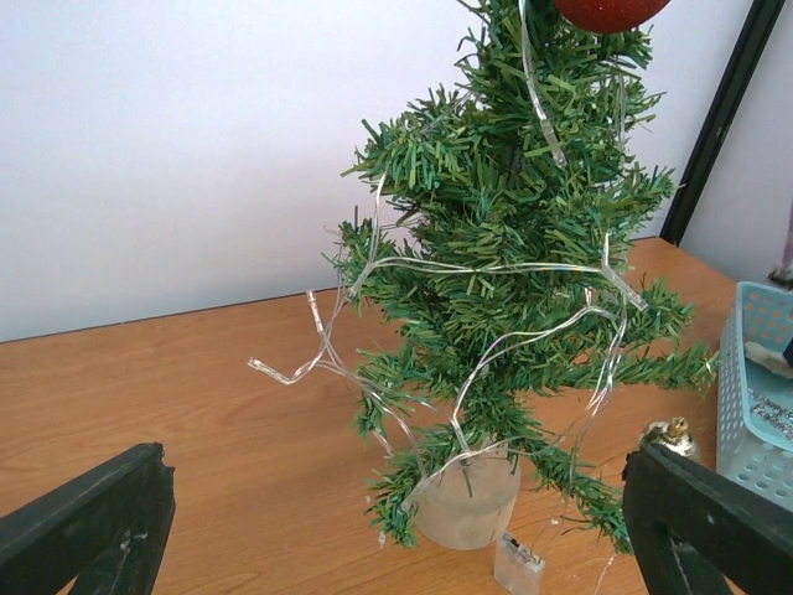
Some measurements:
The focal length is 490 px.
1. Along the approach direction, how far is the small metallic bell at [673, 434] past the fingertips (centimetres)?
17.9 cm.
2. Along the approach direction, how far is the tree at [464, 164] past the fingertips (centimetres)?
18.1 cm.
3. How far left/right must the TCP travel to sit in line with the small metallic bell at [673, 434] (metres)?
Right 0.181 m.
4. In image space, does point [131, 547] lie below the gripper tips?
Yes.
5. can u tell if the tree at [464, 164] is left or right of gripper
Right.
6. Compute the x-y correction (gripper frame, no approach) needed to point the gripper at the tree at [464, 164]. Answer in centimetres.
Right 3.3 cm; up 3.1 cm.
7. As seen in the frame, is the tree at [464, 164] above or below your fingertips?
Above.
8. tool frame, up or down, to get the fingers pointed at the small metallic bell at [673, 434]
Down.
